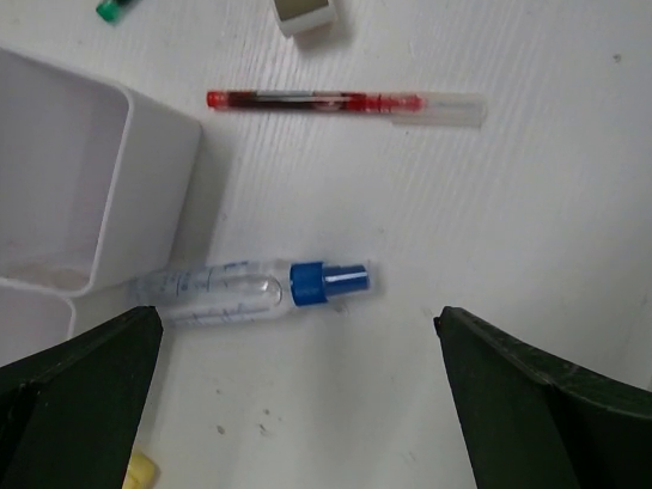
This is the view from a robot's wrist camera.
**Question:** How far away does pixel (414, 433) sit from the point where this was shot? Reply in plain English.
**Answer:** The z-distance from the camera to pixel (414, 433) is 0.257 meters.

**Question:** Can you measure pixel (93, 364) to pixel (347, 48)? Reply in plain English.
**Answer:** A string stretched from pixel (93, 364) to pixel (347, 48) would measure 0.198 meters.

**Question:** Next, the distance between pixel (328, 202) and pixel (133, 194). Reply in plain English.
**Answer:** Going straight from pixel (328, 202) to pixel (133, 194) covers 0.098 meters.

